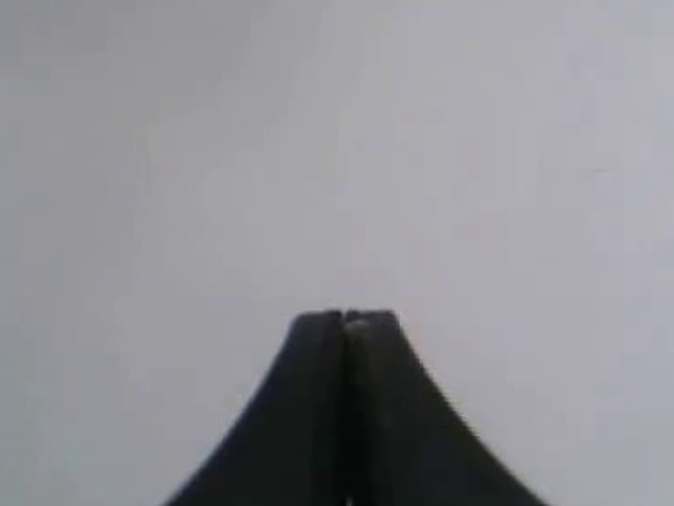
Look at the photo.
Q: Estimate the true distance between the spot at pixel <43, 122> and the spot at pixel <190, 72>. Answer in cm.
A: approx 9.4 centimeters
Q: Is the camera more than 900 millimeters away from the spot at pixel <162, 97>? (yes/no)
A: No
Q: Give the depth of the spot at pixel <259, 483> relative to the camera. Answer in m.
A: About 0.080 meters.
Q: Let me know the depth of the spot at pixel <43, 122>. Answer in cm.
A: I'd estimate 53.5 centimeters.
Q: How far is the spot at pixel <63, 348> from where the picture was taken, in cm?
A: Around 55.8 centimeters.
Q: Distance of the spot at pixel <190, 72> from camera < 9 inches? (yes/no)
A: No
